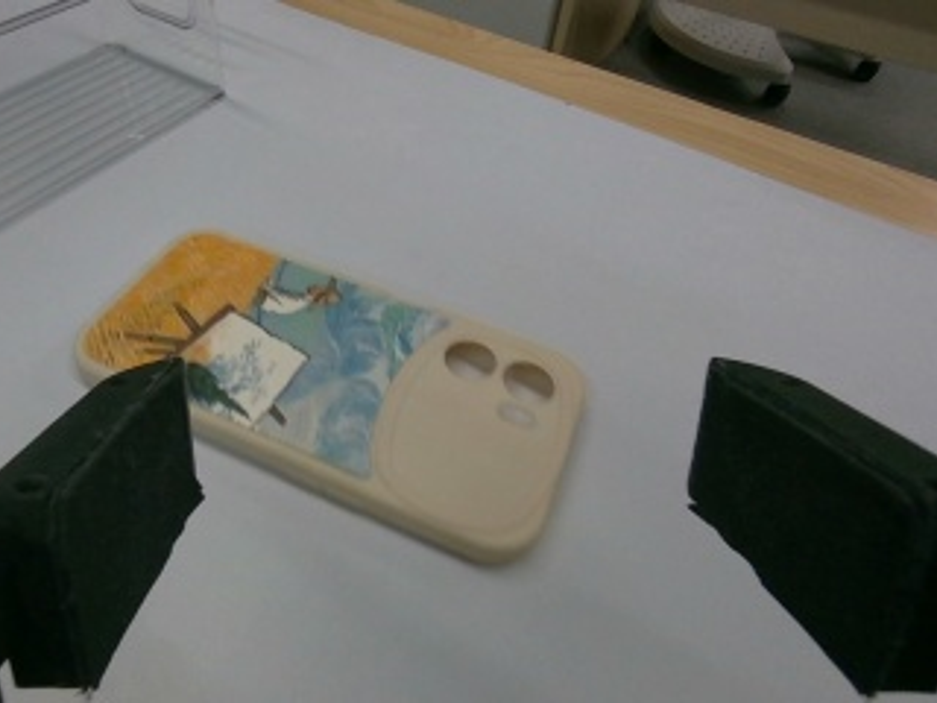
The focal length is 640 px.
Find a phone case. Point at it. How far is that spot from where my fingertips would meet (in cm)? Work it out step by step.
Where the fingertips would meet: at (435, 388), depth ≈ 11.2 cm
Phone case: at (396, 402), depth ≈ 21.0 cm
Forward = object depth - fingertip depth = 21.0 - 11.2 = 9.8 cm
Right of the fingertips ≈ -0.5 cm
Down from the fingertips ≈ 1.1 cm
Straight-line distance = √(forward² + right² + down²) = √(9.8² + (-0.5)² + 1.1²) = 9.9 cm
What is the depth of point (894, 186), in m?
0.353
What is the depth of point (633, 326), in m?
0.249
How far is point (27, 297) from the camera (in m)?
0.245
